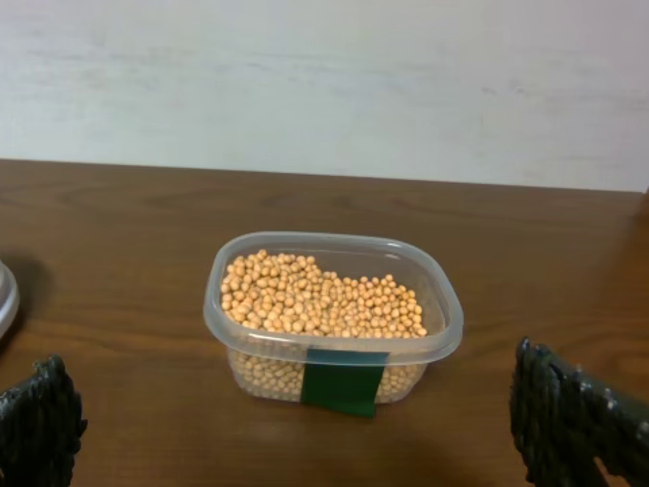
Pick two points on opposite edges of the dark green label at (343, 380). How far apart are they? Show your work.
True size ~ 4.7 cm
Endpoints: (304, 375), (378, 385)
Size in pixels = sqrt((378 - 304)**2 + (385 - 375)**2) = 75 px
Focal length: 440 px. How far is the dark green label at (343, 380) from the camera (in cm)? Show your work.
Depth = focal length * true size / size in pixels = 440 * 4.7 / 75 = 27.6 cm
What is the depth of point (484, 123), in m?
0.598
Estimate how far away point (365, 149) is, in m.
0.611
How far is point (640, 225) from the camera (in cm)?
56.5
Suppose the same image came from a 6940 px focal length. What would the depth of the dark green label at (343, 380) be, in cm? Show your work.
Depth = focal length * true size / size in pixels = 6940 * 4.7 / 75 = 434.9 cm
